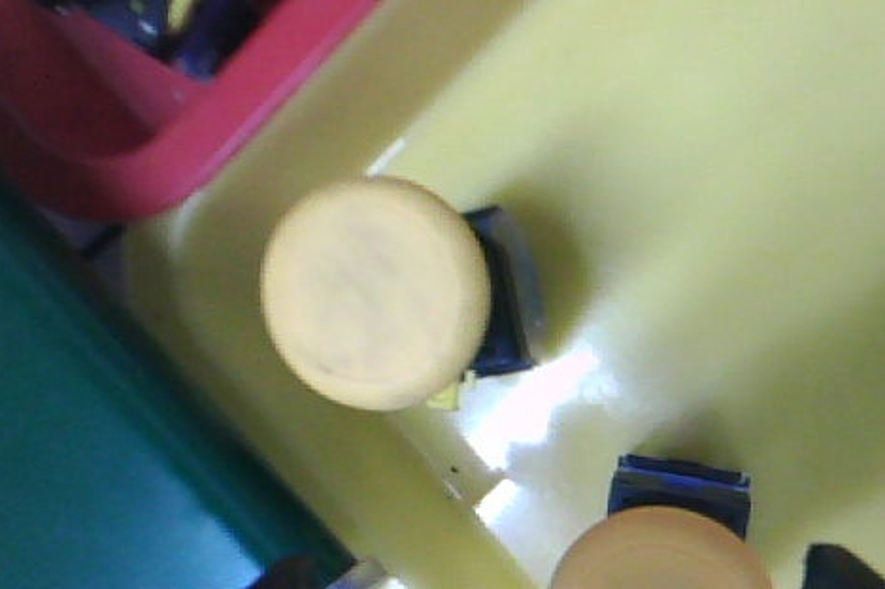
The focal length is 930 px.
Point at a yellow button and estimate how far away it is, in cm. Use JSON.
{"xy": [376, 287], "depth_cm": 15.1}
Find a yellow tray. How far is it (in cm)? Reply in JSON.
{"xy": [736, 138], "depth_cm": 21.7}
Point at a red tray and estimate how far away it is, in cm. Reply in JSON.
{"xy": [99, 129], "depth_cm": 22.1}
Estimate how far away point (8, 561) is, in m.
0.17
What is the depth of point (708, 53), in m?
0.22
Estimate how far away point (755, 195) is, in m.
0.22
